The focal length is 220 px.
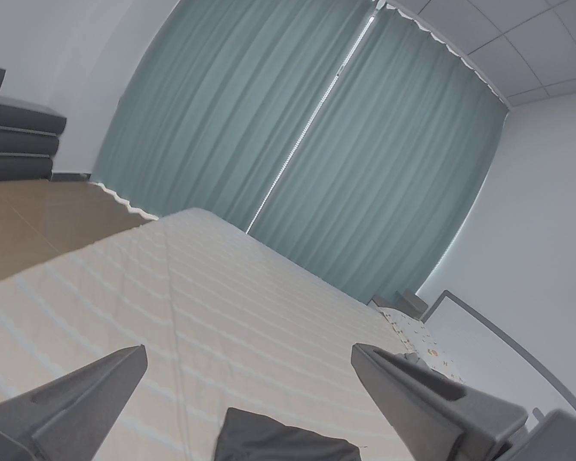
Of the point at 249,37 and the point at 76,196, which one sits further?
the point at 249,37

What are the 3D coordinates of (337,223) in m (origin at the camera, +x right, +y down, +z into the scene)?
(0.412, -0.058, 1.855)

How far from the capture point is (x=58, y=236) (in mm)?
849

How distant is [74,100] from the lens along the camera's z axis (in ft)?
3.53

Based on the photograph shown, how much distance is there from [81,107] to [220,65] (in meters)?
1.19

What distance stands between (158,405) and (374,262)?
1.95 m

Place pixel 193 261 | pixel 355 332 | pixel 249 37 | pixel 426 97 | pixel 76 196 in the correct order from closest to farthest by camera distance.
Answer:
pixel 193 261, pixel 355 332, pixel 76 196, pixel 249 37, pixel 426 97

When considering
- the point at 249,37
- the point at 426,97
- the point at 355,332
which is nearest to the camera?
the point at 355,332

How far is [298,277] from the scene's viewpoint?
133.3 centimetres

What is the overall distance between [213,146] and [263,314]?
1458 mm

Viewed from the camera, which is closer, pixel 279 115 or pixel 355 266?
pixel 279 115

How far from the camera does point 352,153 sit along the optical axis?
5.736ft

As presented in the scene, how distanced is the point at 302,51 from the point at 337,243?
161.7 cm

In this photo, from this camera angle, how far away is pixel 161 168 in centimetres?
168.0

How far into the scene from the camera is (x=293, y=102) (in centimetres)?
164.9

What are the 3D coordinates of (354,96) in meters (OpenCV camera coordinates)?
(0.564, -1.072, 1.661)

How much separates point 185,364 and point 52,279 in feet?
1.06

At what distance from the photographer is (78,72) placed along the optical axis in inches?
40.30

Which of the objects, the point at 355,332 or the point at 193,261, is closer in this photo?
the point at 193,261

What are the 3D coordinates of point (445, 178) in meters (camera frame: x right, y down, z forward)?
(1.434, -0.466, 1.829)

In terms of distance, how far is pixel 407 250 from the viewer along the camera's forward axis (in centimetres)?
194.3

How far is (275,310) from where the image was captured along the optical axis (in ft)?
2.58

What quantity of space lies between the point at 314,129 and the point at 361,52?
2.717 ft
